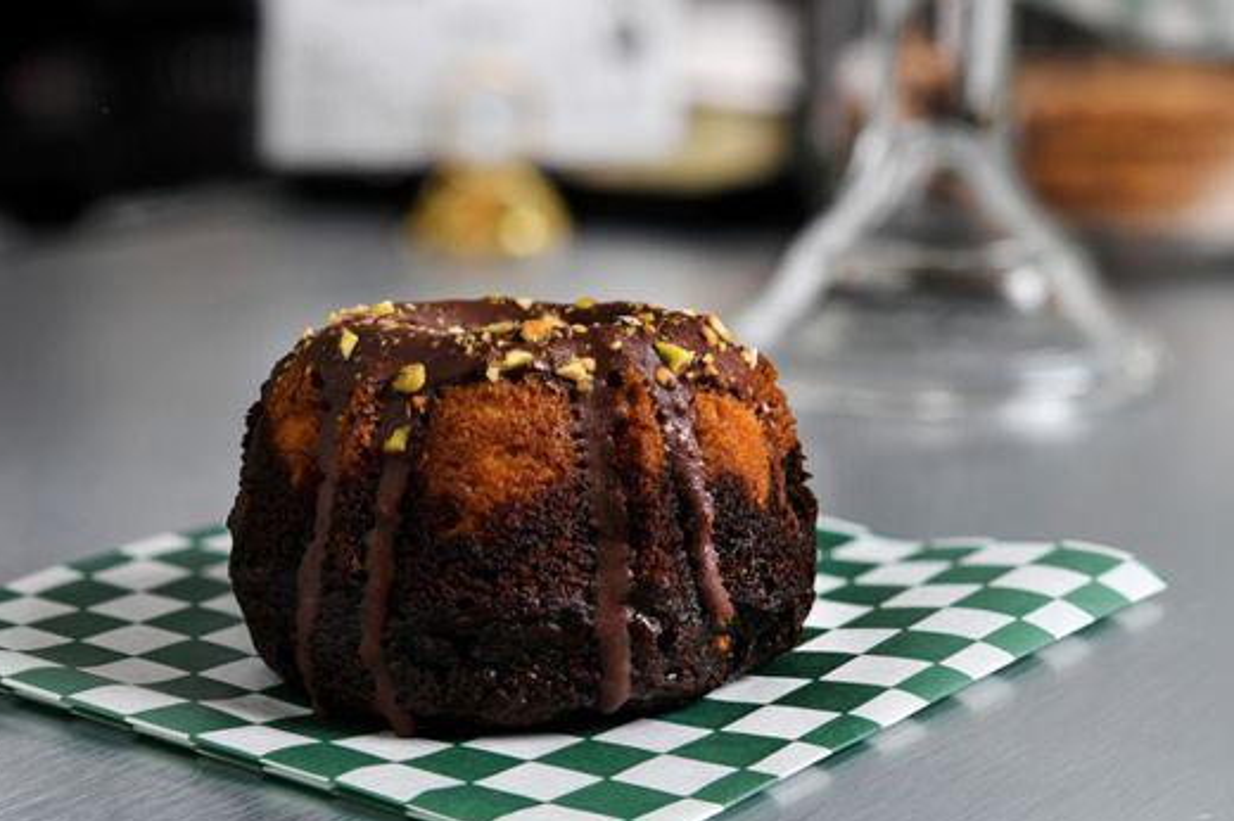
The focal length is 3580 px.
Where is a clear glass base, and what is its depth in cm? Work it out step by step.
Location: (955, 338)
Opposite edges: (760, 342), (1154, 347)
Size in the image = sqrt((1154 - 760)^2 + (347 - 342)^2) = 394 px
True size: about 11.2 cm
Depth = focal length * true size / size in the image = 3580 * 11.2 / 394 = 101.8 cm
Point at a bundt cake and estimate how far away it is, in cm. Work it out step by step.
Location: (520, 511)
Opposite edges: (231, 525), (810, 501)
Size in the image = sqrt((810 - 231)^2 + (525 - 501)^2) = 579 px
True size: about 10.6 cm
Depth = focal length * true size / size in the image = 3580 * 10.6 / 579 = 65.5 cm
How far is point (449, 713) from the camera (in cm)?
64.7
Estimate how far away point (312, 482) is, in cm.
66.0
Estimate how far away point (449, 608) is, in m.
0.647
